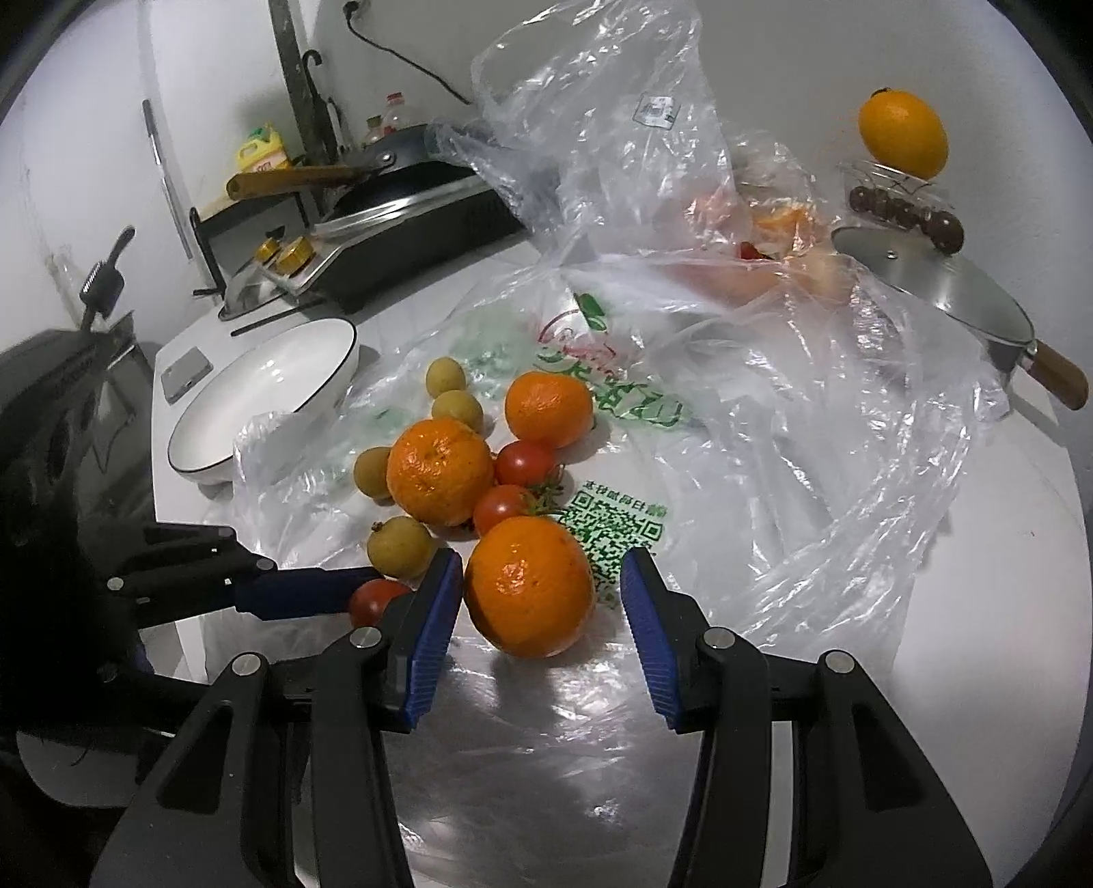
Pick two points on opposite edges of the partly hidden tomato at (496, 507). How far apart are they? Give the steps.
Actual size ≈ 2.4 cm
Opposite edges: (472, 519), (529, 492)
Apparent size = √((529 − 472)² + (519 − 492)²) = 63 px
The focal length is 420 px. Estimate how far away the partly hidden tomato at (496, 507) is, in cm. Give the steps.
Depth = focal length × actual size / apparent size = 420 × 2.4 / 63 = 16.0 cm
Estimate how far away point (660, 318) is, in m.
0.182
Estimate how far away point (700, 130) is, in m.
0.231
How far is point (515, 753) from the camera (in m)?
0.110
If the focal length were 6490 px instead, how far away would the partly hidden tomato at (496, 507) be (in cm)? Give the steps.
Depth = focal length × actual size / apparent size = 6490 × 2.4 / 63 = 247.2 cm
